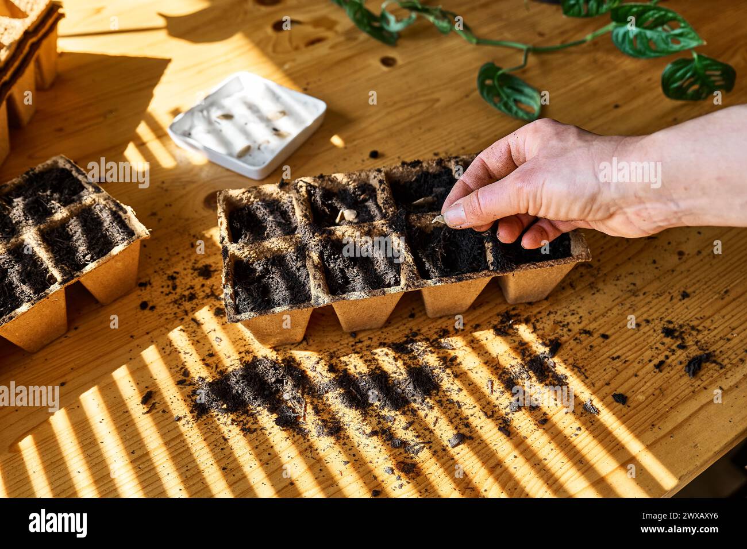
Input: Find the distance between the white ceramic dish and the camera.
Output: About 0.587 meters.
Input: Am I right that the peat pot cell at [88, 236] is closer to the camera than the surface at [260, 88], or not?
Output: Yes.
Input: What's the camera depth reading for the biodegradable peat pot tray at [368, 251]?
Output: About 0.496 meters.
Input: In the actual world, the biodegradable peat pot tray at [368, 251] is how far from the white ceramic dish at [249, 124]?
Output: About 0.148 meters.
